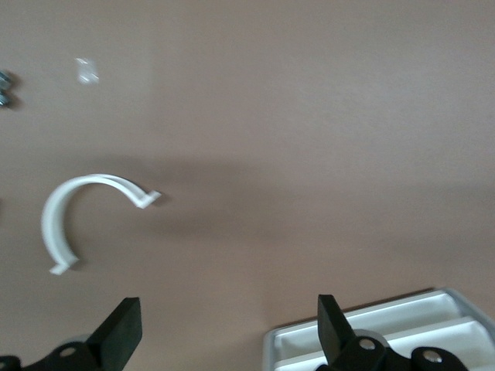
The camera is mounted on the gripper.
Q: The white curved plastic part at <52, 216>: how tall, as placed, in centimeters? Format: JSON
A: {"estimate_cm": 2.4}
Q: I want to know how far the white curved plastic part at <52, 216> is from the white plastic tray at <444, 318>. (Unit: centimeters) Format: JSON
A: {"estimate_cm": 56.1}
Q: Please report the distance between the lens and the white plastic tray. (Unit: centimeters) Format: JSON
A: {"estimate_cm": 39.6}
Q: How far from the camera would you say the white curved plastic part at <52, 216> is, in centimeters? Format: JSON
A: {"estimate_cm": 43.0}
